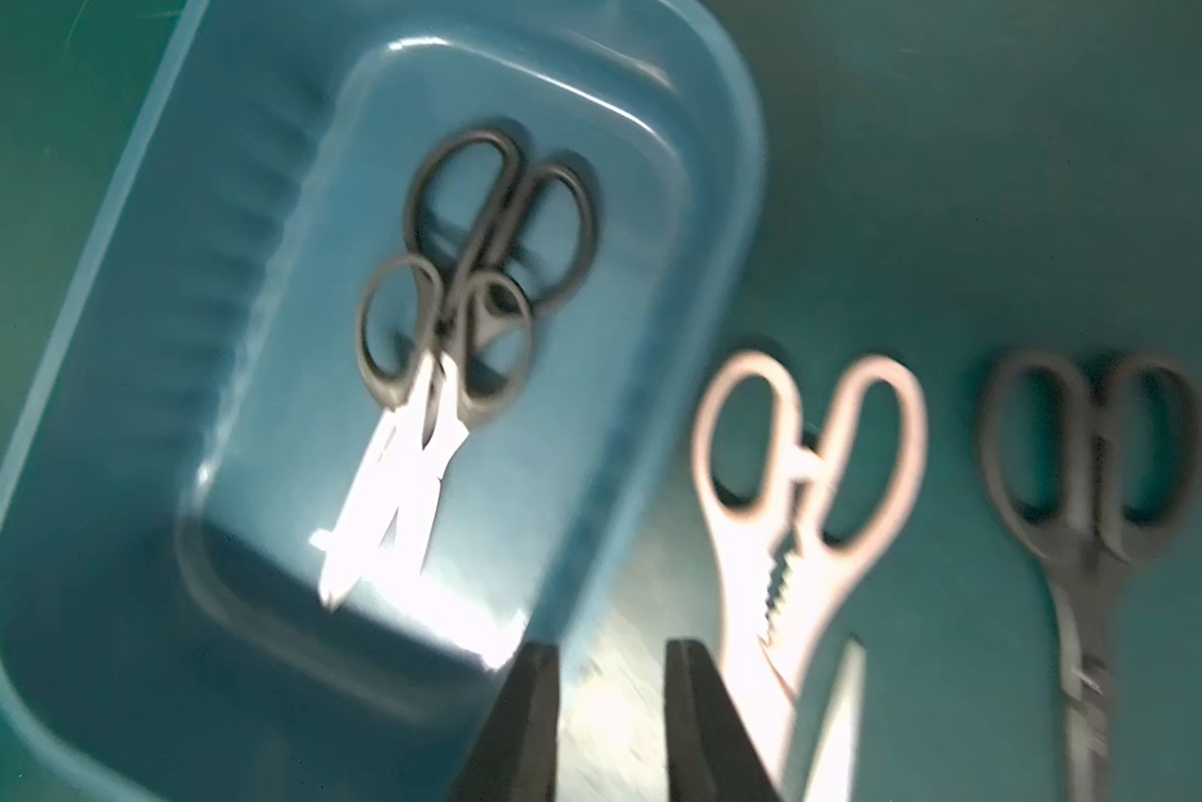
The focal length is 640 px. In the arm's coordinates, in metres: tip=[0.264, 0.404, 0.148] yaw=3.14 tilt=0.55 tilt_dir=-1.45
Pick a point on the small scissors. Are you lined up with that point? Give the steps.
Small scissors: pixel (768, 632)
Where the gripper would land: (603, 554)
Offset right in the picture: about 0.056 m
Offset up in the picture: about -0.036 m
Picture right, in the arm's axes = (cos(yaw), sin(yaw)) = (cos(3.14), sin(3.14)) = (-1.000, 0.002)
Picture up, in the arm's axes = (-sin(yaw), cos(yaw)) = (-0.002, -1.000)
Move = offset right * picture right + offset up * picture up = 0.056 * (-1.000, 0.002) + (-0.036) * (-0.002, -1.000) = (-0.056, 0.036) m
Target = tip + move = (0.264, 0.404) + (-0.056, 0.036) = (0.208, 0.440) m
Distance to move = sqrt((-0.056)^2 + 0.036^2) = 0.067 m
Lined up (within 0.02 m)? 0.067 >= 0.02, so no
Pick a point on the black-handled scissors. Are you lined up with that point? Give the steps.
Black-handled scissors: pixel (477, 303)
Where the gripper would land: (603, 554)
Offset right in the picture: about -0.046 m
Offset up in the picture: about 0.070 m
Picture right, in the arm's axes = (cos(yaw), sin(yaw)) = (cos(3.14), sin(3.14)) = (-1.000, 0.002)
Picture up, in the arm's axes = (-sin(yaw), cos(yaw)) = (-0.002, -1.000)
Move = offset right * picture right + offset up * picture up = -0.046 * (-1.000, 0.002) + 0.070 * (-0.002, -1.000) = (0.046, -0.070) m
Target = tip + move = (0.264, 0.404) + (0.046, -0.070) = (0.310, 0.334) m
Distance to move = sqrt(0.046^2 + (-0.070)^2) = 0.084 m
Lined up (within 0.02 m)? 0.084 >= 0.02, so no
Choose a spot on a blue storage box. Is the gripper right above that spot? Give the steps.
Blue storage box: pixel (388, 14)
Where the gripper would land: (603, 554)
Offset right in the picture: about -0.076 m
Offset up in the picture: about 0.162 m
Picture right, in the arm's axes = (cos(yaw), sin(yaw)) = (cos(3.14), sin(3.14)) = (-1.000, 0.002)
Picture up, in the arm's axes = (-sin(yaw), cos(yaw)) = (-0.002, -1.000)
Move = offset right * picture right + offset up * picture up = -0.076 * (-1.000, 0.002) + 0.162 * (-0.002, -1.000) = (0.076, -0.162) m
Target = tip + move = (0.264, 0.404) + (0.076, -0.162) = (0.340, 0.242) m
Distance to move = sqrt(0.076^2 + (-0.162)^2) = 0.179 m
Lined up (within 0.02 m)? 0.179 >= 0.02, so no
